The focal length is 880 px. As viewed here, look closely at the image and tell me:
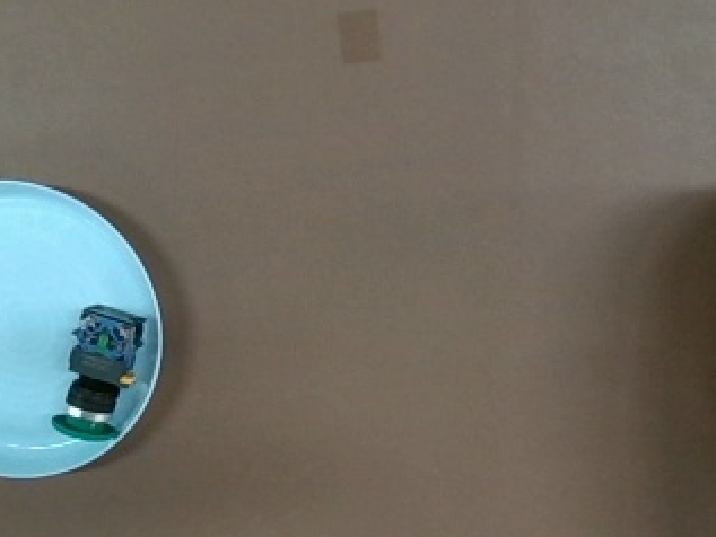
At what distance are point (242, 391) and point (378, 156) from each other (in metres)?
0.170

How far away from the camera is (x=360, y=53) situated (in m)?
0.533

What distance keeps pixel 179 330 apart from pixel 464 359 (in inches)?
7.08

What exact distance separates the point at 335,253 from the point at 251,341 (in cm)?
7.7

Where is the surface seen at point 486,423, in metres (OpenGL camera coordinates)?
(0.082, -0.099, -0.549)

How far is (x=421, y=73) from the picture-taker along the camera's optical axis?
0.532 m

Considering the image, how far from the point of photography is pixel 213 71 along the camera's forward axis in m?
0.539

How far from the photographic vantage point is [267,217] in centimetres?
54.5

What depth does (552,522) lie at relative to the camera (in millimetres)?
553

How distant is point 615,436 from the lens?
545mm

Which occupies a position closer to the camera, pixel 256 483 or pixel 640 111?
pixel 640 111

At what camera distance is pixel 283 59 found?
536 mm

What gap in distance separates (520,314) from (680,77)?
0.171 metres

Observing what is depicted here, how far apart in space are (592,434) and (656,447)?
0.042 m

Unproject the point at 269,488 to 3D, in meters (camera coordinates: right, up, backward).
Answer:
(-0.057, -0.143, -0.561)

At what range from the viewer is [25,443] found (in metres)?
0.564

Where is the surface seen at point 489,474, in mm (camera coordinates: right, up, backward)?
(84, -133, -552)

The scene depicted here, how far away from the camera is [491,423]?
0.549 m

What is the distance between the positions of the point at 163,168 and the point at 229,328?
0.106 m
